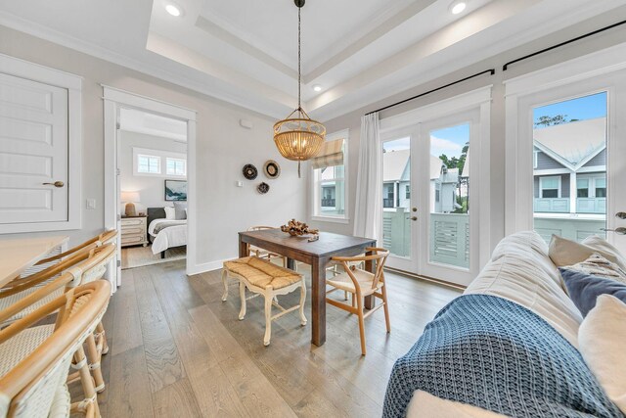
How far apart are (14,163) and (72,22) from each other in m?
1.47

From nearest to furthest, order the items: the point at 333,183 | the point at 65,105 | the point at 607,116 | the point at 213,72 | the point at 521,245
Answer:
the point at 521,245, the point at 607,116, the point at 65,105, the point at 213,72, the point at 333,183

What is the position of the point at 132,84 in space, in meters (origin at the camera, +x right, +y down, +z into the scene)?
(-2.21, -1.52, 2.75)

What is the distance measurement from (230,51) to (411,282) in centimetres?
383

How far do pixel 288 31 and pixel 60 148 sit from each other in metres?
2.82

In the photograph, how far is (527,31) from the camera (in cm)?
216

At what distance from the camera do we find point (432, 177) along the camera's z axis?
303cm

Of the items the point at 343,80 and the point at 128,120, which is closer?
the point at 343,80

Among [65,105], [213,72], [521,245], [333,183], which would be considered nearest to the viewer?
[521,245]

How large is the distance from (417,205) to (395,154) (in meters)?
0.85

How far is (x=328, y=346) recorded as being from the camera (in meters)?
1.73

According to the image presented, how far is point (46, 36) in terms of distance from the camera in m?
2.26

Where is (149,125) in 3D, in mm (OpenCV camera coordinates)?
(-3928, -1993, 5387)

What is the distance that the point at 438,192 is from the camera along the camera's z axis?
299cm

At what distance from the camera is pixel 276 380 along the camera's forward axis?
4.62 feet

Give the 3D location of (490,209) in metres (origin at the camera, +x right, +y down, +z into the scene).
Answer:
(1.97, 0.01, 2.50)

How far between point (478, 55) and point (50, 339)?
368 cm

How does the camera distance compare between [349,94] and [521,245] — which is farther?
[349,94]

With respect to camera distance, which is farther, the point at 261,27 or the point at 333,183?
the point at 333,183

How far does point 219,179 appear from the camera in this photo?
358 centimetres

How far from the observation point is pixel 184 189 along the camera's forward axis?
6430 mm

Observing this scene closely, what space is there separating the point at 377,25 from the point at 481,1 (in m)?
1.00

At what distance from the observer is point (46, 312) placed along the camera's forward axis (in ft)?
2.09
